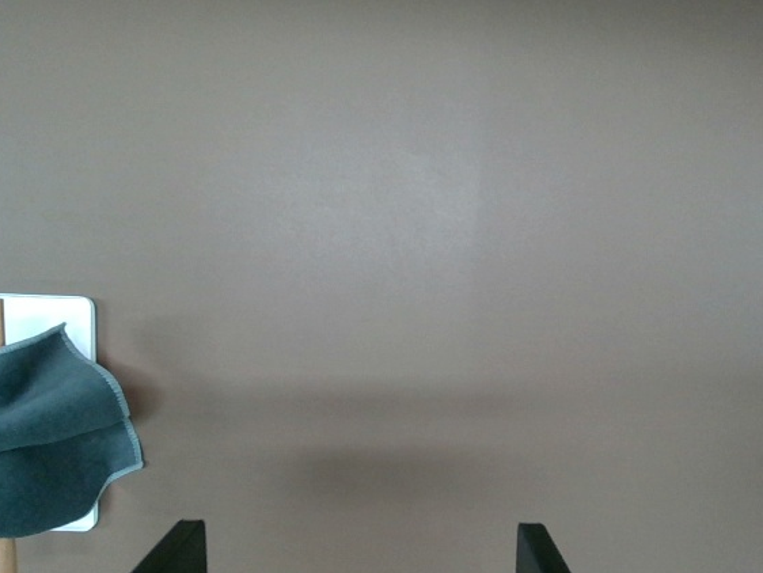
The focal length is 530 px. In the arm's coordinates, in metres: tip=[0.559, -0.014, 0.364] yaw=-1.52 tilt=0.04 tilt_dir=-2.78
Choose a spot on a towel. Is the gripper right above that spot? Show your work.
Towel: at (48, 435)
Going straight down, the gripper lands at: (384, 348)
Error right in the picture ≈ -0.289 m
Error up in the picture ≈ -0.056 m
Picture right, in the arm's axes = (cos(yaw), sin(yaw)) = (cos(-1.52), sin(-1.52)) = (0.051, -0.999)
Picture up, in the arm's axes = (-sin(yaw), cos(yaw)) = (0.999, 0.051)
Move = error right × picture right + error up × picture up = -0.289 × (0.051, -0.999) + (-0.056) × (0.999, 0.051) = (-0.071, 0.286) m
Goal = tip + move = (0.559, -0.014) + (-0.071, 0.286) = (0.488, 0.272) m
Length of the move = √((-0.071)² + 0.286²) = 0.295 m
Lined up (within 0.02 m)? 0.295 ≥ 0.02, so no
